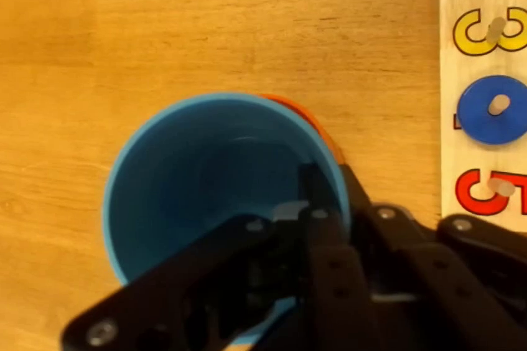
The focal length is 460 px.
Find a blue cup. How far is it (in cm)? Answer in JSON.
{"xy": [205, 169], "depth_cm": 20.7}
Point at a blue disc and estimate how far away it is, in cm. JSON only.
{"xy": [495, 130], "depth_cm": 24.7}
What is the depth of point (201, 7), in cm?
33.9
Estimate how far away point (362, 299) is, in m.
0.09
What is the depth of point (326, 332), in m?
0.07
